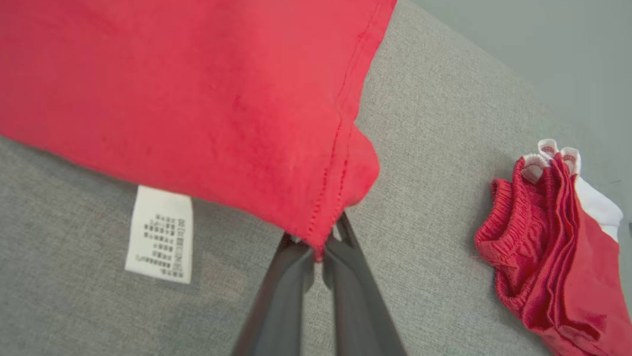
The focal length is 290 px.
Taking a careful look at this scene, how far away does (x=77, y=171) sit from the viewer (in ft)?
0.503

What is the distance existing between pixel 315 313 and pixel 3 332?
160mm

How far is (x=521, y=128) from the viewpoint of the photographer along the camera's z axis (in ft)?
1.012

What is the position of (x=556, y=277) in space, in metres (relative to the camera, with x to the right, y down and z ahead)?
(0.168, 0.069, 0.203)

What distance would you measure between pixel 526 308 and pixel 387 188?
127 mm

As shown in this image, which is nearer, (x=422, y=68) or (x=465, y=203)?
(x=465, y=203)

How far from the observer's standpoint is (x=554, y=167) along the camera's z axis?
0.748ft

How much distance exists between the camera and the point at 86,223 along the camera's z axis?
149 millimetres

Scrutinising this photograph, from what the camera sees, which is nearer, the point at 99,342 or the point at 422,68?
the point at 99,342

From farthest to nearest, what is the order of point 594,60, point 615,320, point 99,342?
point 594,60 → point 615,320 → point 99,342

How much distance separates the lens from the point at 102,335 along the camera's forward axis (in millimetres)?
141

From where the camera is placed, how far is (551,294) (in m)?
0.198

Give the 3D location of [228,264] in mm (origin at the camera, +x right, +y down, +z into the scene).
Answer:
(-50, 50, 167)

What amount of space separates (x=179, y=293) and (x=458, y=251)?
0.196 m

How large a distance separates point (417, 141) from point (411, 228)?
2.92 inches

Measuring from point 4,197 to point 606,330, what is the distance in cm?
38.3

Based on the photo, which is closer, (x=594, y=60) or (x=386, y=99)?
(x=386, y=99)

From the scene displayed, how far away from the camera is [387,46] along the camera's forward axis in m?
0.272

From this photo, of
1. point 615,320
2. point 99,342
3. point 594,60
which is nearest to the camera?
point 99,342

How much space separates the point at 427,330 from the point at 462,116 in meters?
0.189

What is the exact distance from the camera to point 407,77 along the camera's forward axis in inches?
10.48

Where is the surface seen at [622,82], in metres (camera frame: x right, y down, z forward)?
(0.612, -0.190, 0.569)

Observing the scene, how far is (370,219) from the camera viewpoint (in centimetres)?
20.6
